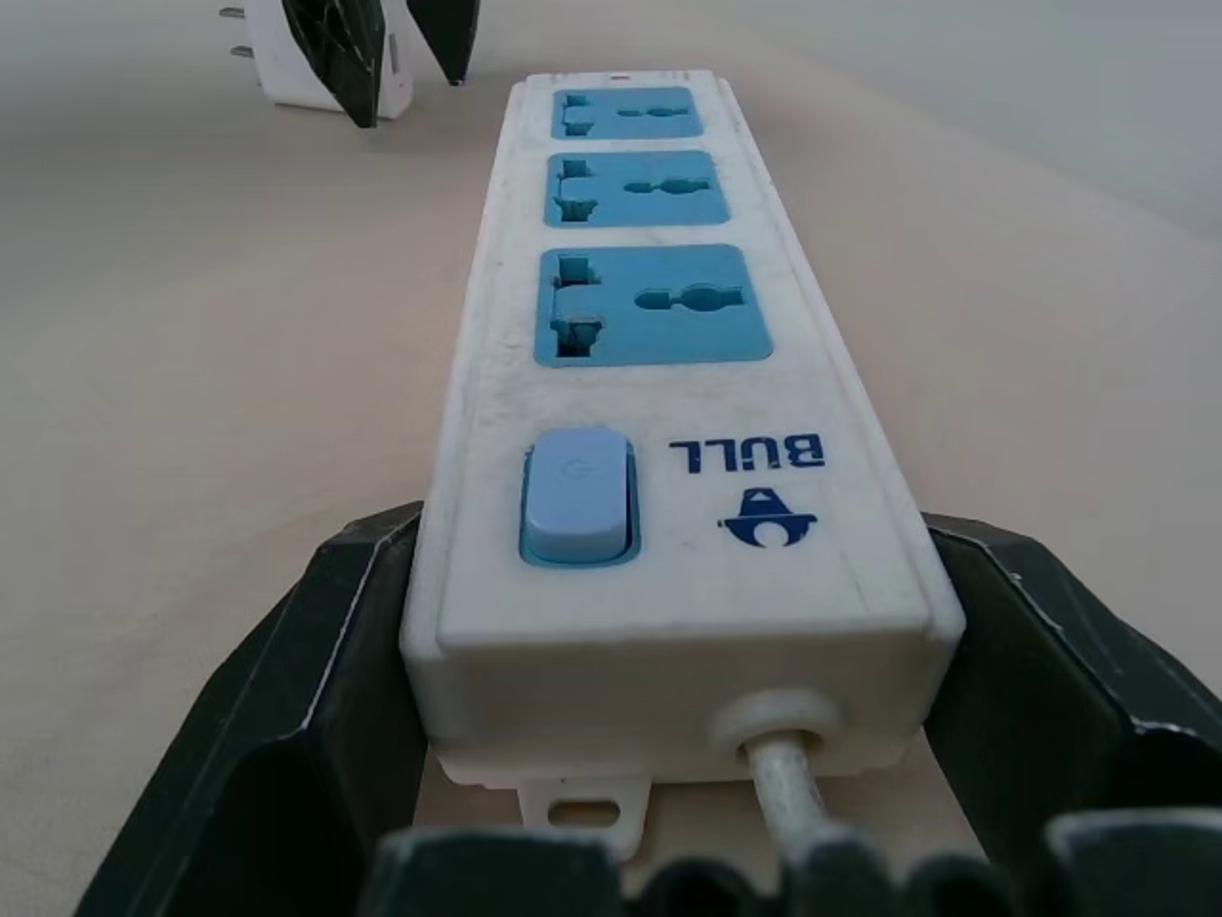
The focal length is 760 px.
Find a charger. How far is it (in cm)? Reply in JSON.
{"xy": [680, 581], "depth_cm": 7.3}
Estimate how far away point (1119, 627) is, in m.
0.063
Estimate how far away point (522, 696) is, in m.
0.072
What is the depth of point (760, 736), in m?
0.075
